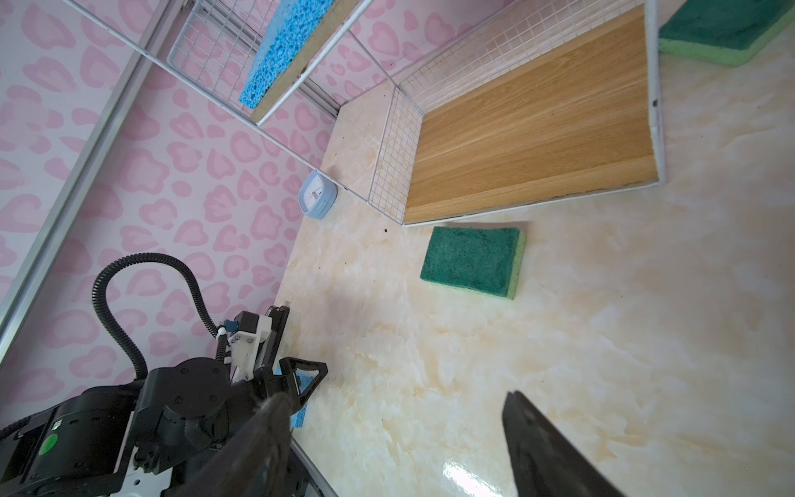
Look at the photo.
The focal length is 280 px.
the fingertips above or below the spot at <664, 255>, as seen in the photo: Below
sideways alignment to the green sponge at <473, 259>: Right 3 inches
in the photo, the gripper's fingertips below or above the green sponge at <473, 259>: Below
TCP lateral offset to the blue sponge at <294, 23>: Left 3 inches
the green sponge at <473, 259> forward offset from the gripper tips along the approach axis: 9 inches
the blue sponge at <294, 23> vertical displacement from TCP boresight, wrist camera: Up 5 inches
